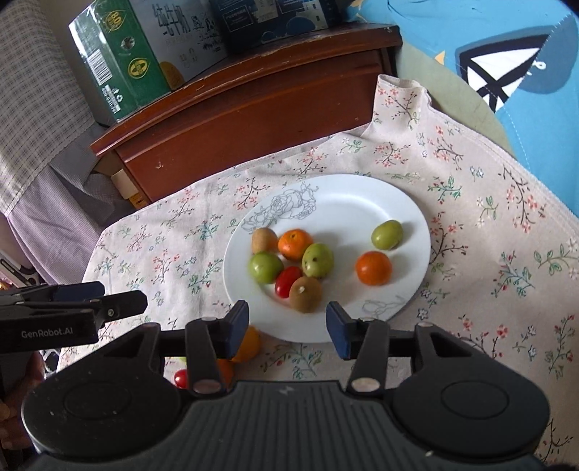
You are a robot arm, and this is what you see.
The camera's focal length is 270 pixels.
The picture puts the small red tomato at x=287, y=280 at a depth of 0.228 meters.
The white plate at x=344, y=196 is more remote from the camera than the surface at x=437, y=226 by 0.059 meters.
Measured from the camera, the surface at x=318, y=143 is 0.383 meters away.
